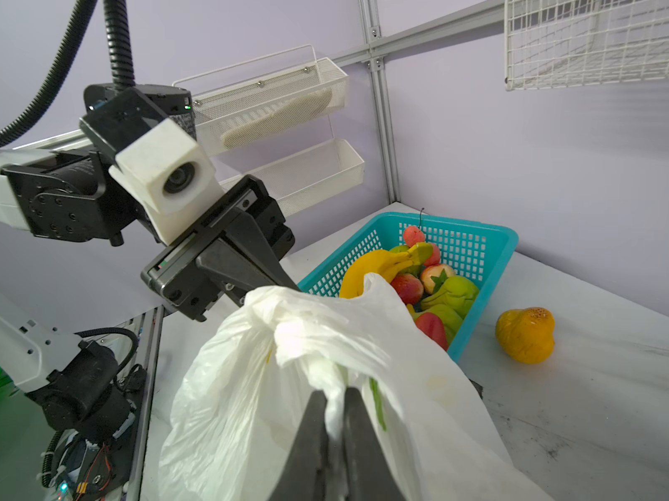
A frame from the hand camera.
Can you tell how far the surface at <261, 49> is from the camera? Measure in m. 0.609 m
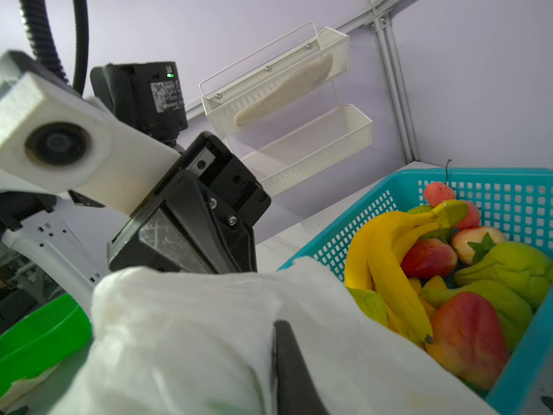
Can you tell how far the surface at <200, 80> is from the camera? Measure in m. 0.575 m
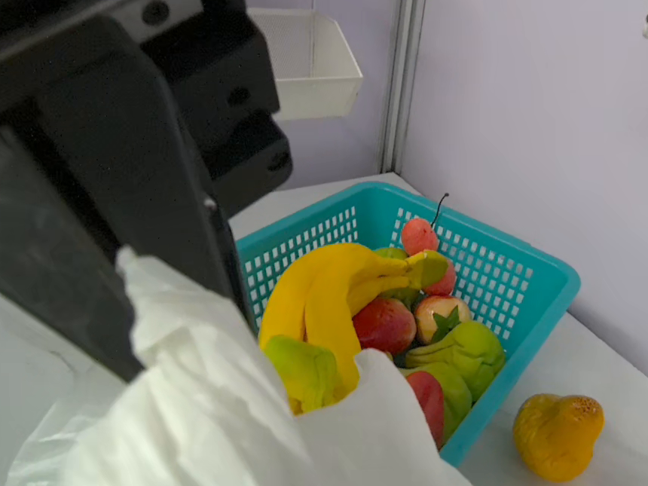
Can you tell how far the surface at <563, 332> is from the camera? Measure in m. 0.541 m
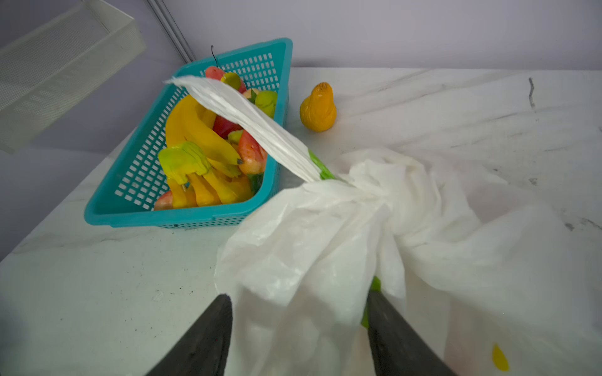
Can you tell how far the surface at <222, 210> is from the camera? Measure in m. 0.221 m
